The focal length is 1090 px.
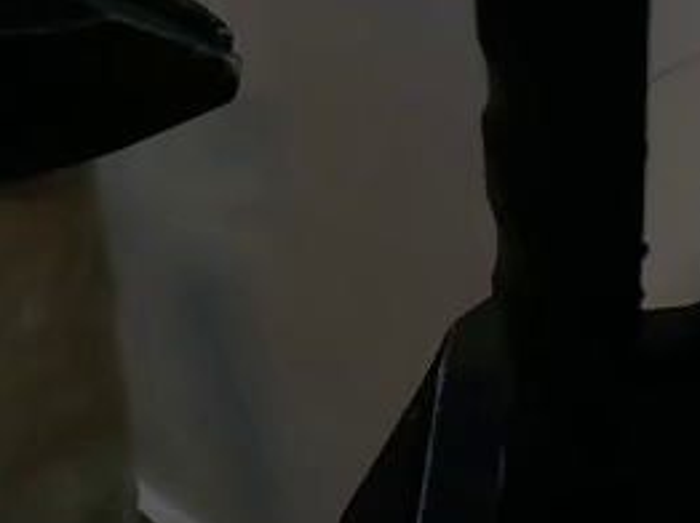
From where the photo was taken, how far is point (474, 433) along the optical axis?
0.08 meters

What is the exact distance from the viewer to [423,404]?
8.2 centimetres

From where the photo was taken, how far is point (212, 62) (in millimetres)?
139

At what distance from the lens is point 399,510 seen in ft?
0.25
